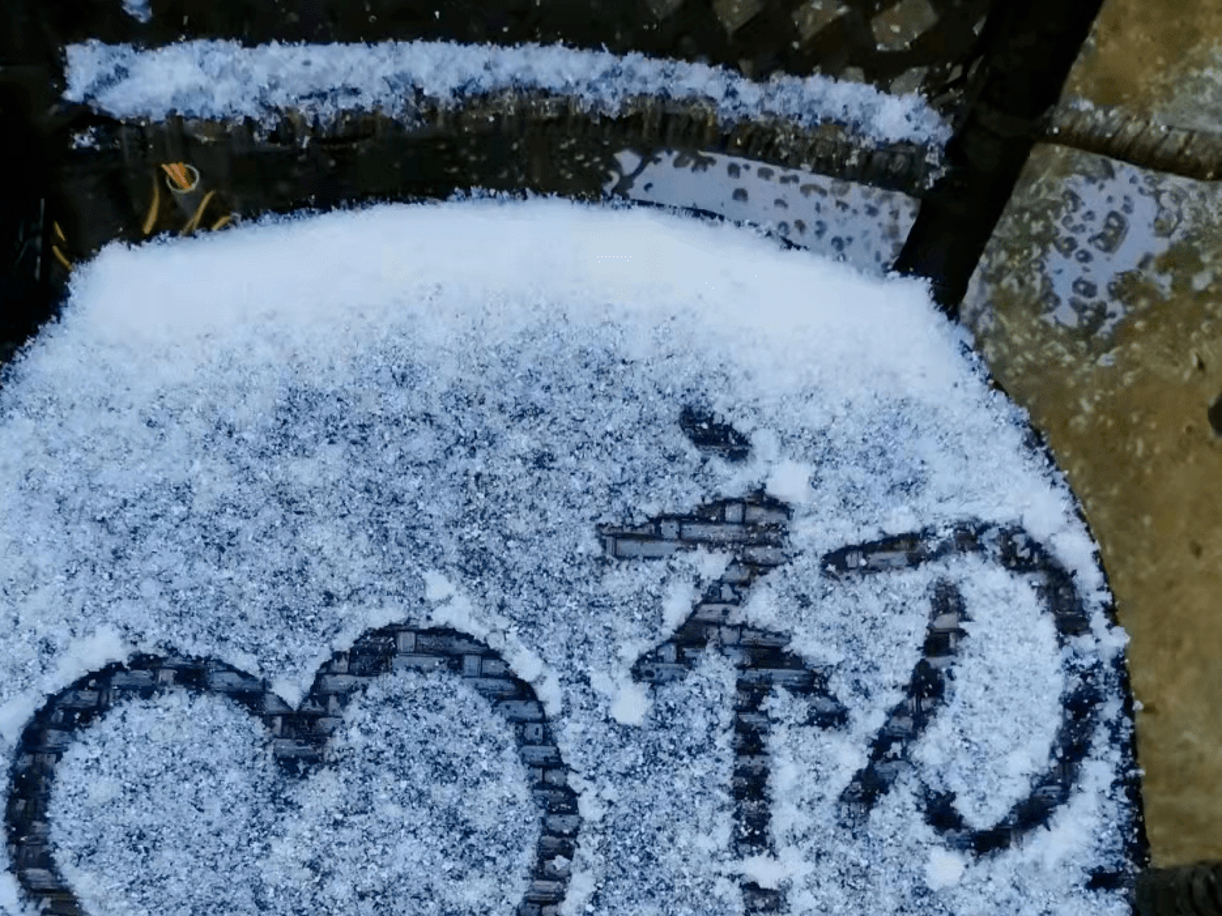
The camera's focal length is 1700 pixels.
> How long is it, the snow pile located at (x=456, y=77) in centimeters?
37.0 cm
